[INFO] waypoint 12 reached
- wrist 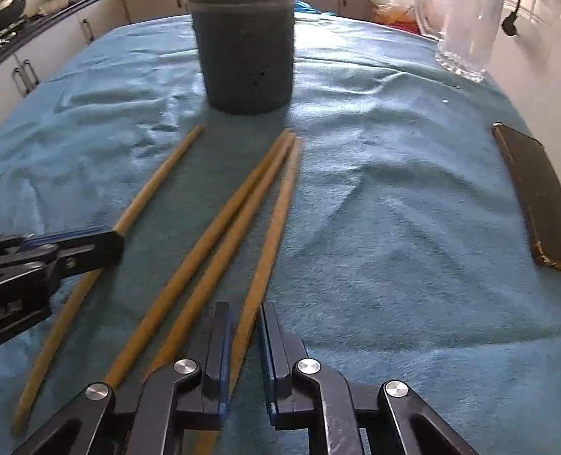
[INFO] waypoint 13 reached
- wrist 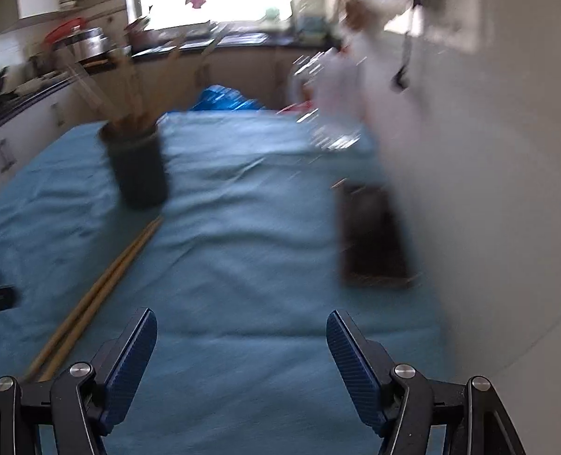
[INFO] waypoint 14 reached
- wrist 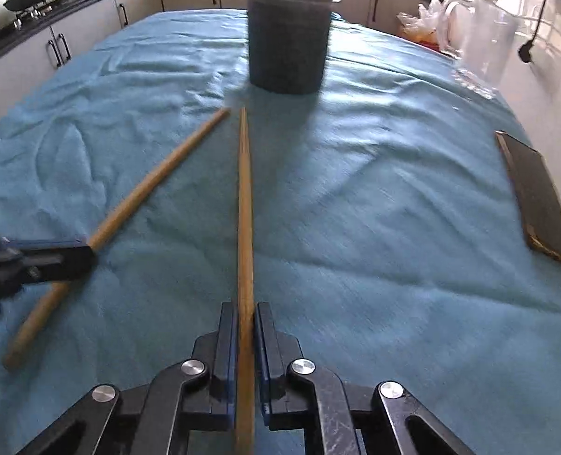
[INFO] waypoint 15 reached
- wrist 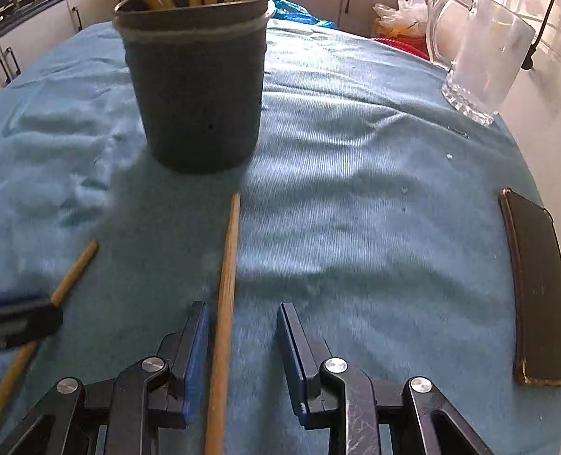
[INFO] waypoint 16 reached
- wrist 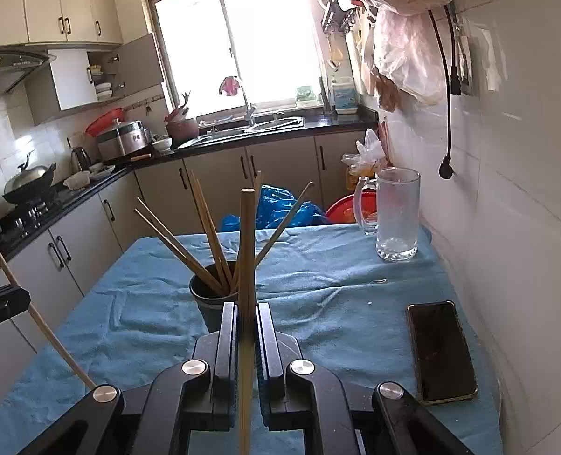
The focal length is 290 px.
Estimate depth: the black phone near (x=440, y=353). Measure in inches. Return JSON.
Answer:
{"result_in": 11.6}
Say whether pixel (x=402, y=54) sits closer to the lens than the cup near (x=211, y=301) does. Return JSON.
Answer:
{"result": false}
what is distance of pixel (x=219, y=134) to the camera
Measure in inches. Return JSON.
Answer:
{"result_in": 70.8}
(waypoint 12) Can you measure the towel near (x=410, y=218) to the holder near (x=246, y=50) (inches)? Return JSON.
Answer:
{"result_in": 5.9}
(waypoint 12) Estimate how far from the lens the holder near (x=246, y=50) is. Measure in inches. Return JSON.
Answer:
{"result_in": 6.5}
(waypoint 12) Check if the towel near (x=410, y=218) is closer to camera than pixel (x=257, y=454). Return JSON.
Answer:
{"result": false}
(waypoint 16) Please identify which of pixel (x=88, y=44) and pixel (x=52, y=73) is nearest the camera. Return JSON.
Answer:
{"result": "pixel (x=52, y=73)"}
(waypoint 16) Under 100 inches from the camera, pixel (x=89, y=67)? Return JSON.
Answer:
{"result": true}
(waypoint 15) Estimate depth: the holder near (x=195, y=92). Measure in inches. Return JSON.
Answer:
{"result_in": 4.7}
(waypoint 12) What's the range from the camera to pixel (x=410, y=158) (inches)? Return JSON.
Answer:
{"result_in": 7.4}
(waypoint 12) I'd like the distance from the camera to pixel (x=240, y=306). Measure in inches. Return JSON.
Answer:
{"result_in": 5.1}
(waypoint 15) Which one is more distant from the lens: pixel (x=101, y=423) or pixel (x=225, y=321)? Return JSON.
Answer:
{"result": "pixel (x=225, y=321)"}
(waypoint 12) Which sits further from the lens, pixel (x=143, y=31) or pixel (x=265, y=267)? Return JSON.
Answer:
{"result": "pixel (x=143, y=31)"}
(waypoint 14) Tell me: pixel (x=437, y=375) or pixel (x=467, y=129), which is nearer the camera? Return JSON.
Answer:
{"result": "pixel (x=437, y=375)"}
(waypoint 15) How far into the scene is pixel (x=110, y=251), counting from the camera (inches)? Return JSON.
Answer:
{"result_in": 5.2}
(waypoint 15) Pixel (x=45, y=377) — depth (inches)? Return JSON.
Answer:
{"result_in": 3.6}
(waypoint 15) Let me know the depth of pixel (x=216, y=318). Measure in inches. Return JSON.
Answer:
{"result_in": 4.8}
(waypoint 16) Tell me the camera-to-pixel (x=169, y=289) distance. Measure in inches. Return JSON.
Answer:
{"result_in": 19.9}
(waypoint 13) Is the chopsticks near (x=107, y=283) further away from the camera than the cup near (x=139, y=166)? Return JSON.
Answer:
{"result": false}
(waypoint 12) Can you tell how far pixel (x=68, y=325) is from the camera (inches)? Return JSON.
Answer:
{"result_in": 4.6}
